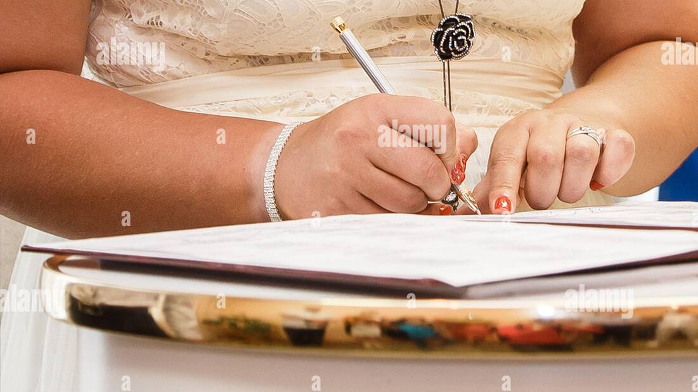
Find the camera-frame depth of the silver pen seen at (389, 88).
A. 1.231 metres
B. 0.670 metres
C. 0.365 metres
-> B
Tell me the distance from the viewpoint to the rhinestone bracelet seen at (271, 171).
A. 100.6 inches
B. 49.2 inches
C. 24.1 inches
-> C
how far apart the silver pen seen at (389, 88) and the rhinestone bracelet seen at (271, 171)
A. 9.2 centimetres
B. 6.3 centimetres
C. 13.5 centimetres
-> A
